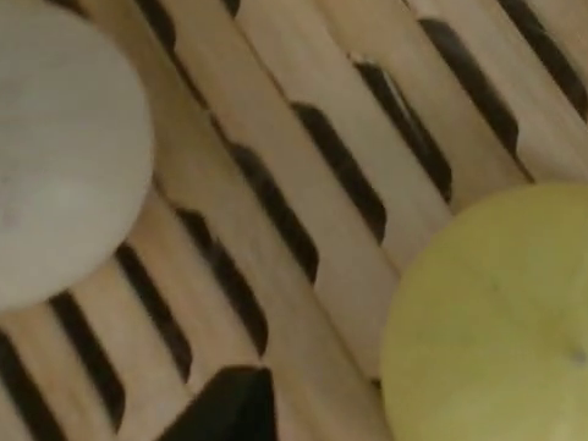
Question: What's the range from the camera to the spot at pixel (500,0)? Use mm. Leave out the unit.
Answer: 209

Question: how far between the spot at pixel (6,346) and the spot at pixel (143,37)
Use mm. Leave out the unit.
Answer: 64

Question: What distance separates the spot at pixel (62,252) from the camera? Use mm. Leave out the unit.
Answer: 191

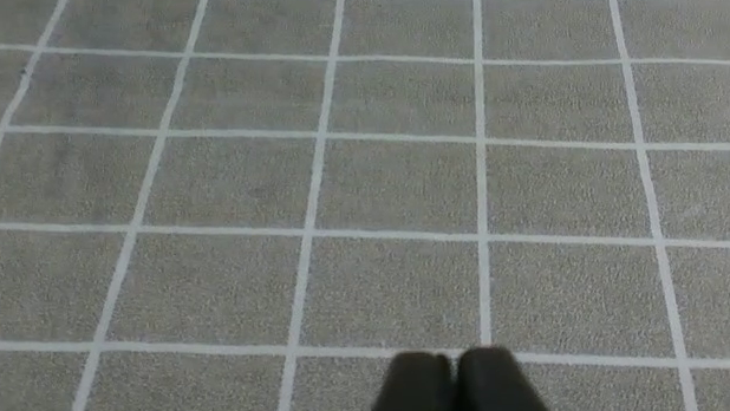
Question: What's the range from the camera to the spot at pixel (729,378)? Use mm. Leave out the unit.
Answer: 261

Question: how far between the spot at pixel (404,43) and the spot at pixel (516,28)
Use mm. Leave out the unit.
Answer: 40

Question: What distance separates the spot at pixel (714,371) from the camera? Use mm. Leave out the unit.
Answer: 263

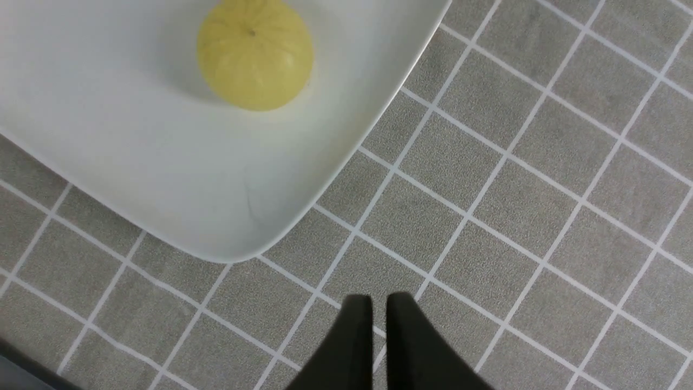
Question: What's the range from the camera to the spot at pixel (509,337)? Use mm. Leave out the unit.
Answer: 273

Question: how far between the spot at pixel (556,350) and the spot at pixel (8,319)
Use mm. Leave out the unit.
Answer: 304

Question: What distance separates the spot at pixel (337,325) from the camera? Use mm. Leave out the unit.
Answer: 98

